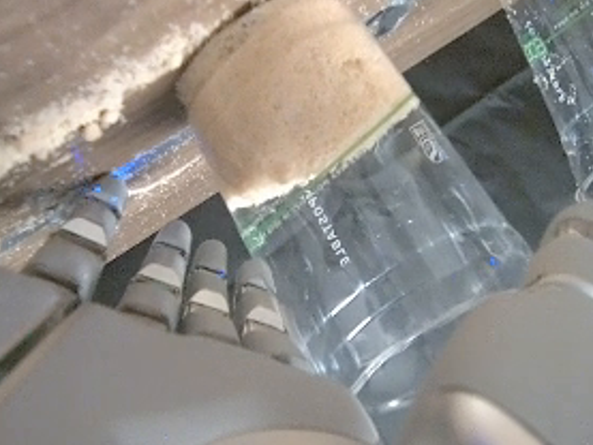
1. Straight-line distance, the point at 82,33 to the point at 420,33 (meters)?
Straight line: 0.304m.
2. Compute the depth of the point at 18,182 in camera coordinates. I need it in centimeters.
That's 14.4cm.
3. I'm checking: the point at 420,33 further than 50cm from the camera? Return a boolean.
False
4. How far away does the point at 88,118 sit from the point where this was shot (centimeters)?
Around 13.3cm.
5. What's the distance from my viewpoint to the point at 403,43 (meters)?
About 0.352m from the camera.
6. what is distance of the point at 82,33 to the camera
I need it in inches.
Around 3.8in.
